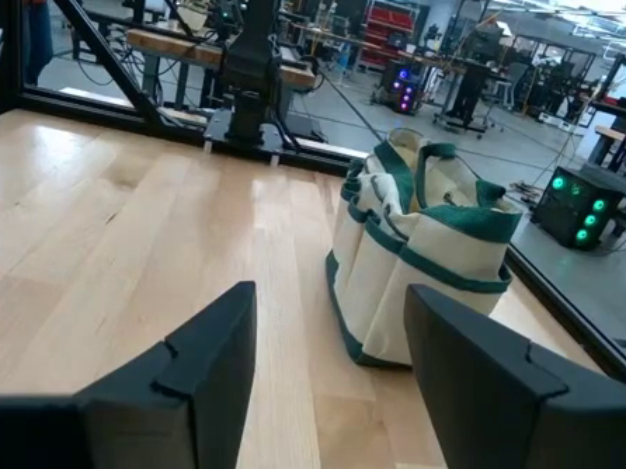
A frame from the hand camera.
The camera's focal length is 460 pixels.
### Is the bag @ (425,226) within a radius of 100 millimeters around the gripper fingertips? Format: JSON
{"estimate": false}

